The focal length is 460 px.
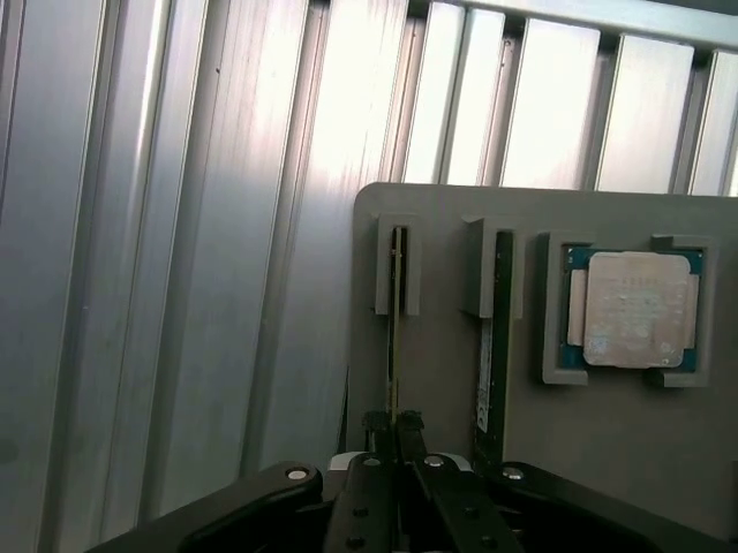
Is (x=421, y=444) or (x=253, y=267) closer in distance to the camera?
(x=421, y=444)

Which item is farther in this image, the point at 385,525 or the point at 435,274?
the point at 435,274

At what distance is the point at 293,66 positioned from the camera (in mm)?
185

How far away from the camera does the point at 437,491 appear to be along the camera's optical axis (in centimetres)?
9.3

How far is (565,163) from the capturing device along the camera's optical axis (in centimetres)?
18.6

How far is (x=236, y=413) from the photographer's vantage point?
18.9cm

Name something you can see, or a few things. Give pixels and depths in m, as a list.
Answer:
- grey holder (444, 346): 0.181 m
- ram (396, 335): 0.160 m
- square silver processor chip (631, 310): 0.168 m
- ribbed metal table (173, 288): 0.187 m

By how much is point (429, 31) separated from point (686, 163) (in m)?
0.120

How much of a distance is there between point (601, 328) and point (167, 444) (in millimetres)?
180

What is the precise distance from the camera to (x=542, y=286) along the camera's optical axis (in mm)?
173

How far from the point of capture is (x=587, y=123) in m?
0.187

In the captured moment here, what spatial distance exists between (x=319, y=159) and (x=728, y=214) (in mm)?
168

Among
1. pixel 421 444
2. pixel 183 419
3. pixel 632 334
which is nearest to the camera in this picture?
pixel 421 444

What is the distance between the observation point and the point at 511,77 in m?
0.186

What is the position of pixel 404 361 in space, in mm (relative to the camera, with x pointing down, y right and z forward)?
(31, 15, 181)

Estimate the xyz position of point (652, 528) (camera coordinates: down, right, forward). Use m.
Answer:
(0.044, 0.050, 0.080)

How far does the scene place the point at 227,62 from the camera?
7.25 inches

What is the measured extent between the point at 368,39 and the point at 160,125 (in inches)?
3.61
